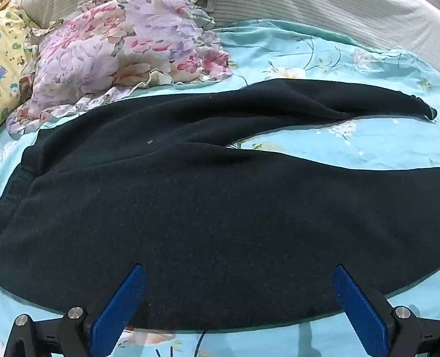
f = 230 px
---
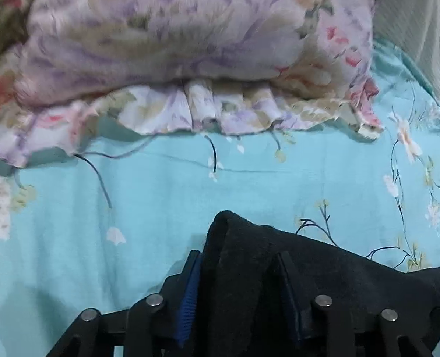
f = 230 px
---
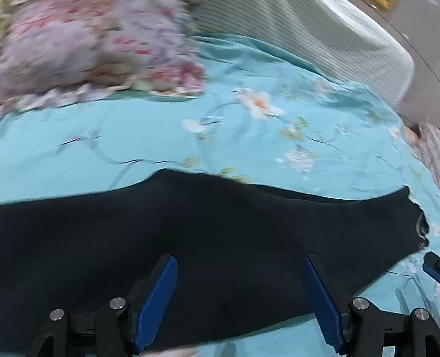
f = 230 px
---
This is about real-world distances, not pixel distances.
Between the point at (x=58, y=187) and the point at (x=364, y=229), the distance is 16.1 inches.
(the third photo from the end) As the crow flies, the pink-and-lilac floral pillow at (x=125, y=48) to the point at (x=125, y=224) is 12.7 inches.
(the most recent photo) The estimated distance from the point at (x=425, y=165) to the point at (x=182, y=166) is 61.0 inches.
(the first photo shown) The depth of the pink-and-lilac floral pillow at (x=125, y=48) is 12.9 inches.
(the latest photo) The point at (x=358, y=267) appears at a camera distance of 9.4 inches.
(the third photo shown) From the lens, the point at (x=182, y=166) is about 11.0 inches away.
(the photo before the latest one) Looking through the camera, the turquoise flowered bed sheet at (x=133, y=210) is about 5.2 inches away.
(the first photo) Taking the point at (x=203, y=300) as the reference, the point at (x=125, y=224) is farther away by 1.6 inches.
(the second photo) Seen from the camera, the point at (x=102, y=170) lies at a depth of 5.2 inches.
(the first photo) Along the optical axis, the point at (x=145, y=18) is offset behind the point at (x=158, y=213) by 5.9 inches.
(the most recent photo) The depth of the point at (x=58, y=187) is 8.2 inches.
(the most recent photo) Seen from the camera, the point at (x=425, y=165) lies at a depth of 39.9 inches.
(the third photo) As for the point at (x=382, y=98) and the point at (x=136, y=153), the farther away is the point at (x=382, y=98).
